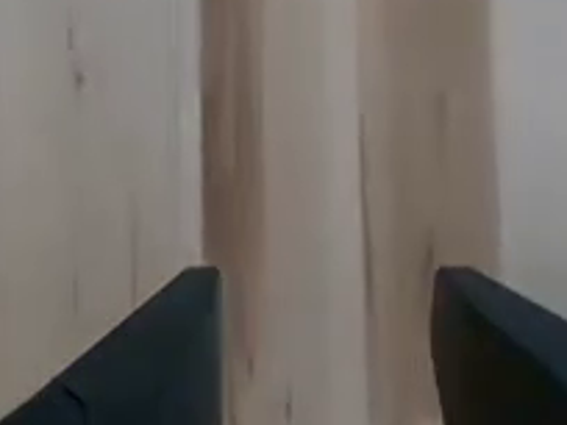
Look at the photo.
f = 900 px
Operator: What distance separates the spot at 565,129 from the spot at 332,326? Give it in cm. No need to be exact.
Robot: 9 cm
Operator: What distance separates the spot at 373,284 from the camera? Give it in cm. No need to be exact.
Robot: 24 cm
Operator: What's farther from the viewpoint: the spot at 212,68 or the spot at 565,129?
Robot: the spot at 565,129
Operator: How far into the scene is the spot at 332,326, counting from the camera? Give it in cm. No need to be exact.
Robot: 24 cm
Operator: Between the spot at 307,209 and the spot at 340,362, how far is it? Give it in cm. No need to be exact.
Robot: 4 cm
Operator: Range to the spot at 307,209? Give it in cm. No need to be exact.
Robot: 23 cm
